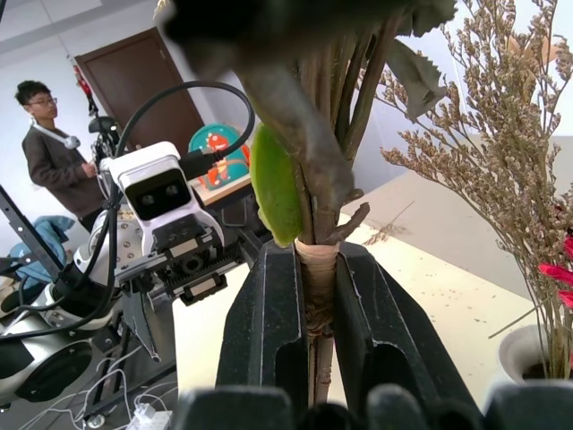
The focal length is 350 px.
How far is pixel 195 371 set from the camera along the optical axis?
0.471 metres

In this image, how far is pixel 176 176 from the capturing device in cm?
25.5

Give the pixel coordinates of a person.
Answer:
(55, 148)

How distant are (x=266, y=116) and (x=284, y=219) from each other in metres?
0.023

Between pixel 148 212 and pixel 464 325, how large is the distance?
0.334 m

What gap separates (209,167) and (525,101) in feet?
0.697

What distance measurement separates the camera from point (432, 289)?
440mm

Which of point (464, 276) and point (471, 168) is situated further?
point (464, 276)

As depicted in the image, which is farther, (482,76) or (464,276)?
(464,276)

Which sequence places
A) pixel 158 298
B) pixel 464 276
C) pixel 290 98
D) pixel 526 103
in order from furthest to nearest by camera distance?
pixel 464 276 → pixel 158 298 → pixel 526 103 → pixel 290 98

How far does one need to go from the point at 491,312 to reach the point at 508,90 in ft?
1.000

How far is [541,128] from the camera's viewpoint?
0.143m

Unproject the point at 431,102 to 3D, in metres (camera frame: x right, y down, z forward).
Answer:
(0.036, -0.027, 0.086)

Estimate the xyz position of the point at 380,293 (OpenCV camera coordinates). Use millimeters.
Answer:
(20, 16, 72)

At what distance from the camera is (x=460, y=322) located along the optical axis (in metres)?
0.377

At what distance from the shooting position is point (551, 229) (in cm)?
14.8

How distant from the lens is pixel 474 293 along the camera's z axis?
0.408m

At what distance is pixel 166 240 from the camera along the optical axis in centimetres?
25.4

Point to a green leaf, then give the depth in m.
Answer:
(272, 184), 0.072 m
